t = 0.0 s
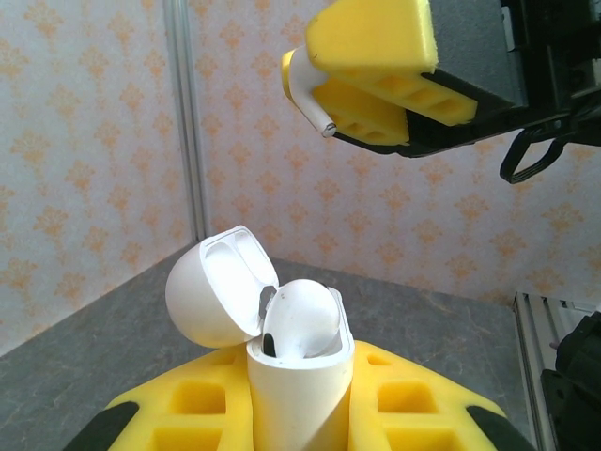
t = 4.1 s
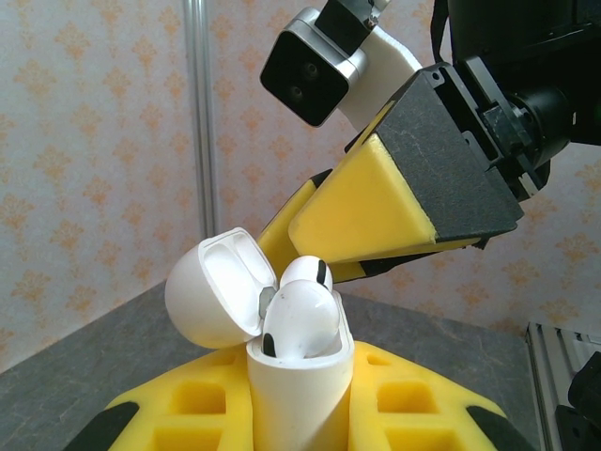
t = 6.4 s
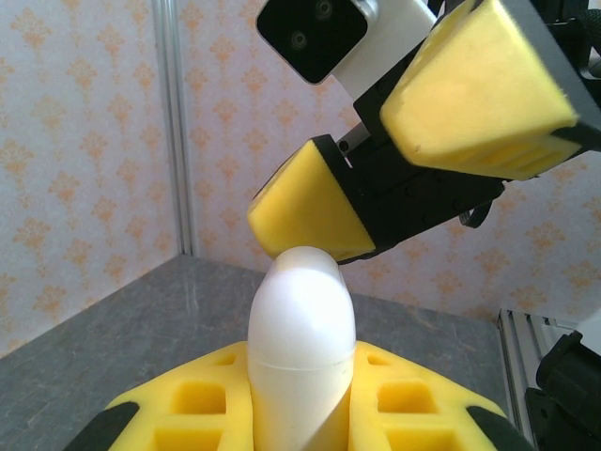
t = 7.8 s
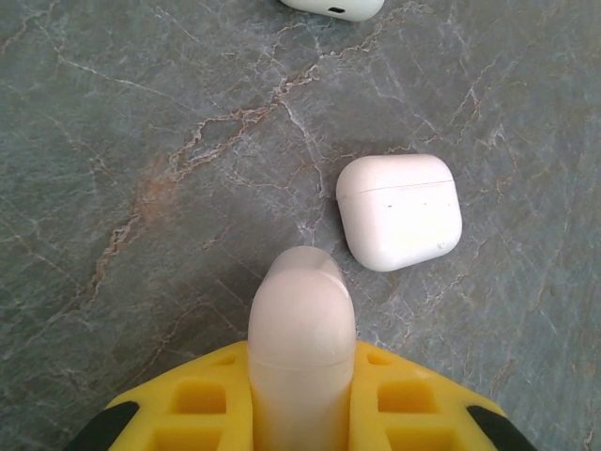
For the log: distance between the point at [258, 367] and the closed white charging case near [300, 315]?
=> 12 mm
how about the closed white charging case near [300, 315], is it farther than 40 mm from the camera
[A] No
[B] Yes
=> B
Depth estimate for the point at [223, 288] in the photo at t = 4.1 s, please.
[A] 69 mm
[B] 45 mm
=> A
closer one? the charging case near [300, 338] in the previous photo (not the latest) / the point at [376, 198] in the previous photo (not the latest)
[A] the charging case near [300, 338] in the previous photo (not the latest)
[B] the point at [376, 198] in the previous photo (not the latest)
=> A
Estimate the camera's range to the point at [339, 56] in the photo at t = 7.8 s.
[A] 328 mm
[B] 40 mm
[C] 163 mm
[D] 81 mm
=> C
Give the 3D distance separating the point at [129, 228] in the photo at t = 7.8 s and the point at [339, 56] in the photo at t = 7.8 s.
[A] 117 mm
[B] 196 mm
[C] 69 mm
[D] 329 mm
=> A
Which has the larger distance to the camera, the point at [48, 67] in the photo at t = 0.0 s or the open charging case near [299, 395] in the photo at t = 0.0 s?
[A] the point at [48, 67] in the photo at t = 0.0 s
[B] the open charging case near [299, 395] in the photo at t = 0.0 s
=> A
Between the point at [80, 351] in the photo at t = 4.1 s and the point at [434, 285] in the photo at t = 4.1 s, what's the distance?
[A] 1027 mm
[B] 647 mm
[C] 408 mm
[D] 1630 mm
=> B
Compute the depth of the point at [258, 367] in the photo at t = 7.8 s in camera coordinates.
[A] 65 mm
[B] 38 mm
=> A
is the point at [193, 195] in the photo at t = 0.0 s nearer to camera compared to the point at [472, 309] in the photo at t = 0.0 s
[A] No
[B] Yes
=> A
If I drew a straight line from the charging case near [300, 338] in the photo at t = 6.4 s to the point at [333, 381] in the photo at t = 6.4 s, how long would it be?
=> 10 mm
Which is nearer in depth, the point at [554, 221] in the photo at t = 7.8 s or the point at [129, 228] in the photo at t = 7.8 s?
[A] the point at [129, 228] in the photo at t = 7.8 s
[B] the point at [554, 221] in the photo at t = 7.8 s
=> A
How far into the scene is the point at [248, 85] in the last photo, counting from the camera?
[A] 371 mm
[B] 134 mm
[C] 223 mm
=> B
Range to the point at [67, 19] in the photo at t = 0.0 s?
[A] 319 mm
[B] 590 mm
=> B
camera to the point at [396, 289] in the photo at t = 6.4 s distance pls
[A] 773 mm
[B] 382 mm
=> A
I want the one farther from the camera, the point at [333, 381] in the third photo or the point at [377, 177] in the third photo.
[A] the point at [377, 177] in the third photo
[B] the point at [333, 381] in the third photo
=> A
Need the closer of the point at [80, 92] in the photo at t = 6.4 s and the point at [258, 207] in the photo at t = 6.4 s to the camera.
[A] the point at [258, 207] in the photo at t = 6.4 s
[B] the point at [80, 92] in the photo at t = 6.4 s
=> A
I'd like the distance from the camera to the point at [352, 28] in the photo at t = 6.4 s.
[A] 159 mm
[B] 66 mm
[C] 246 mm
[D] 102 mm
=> A
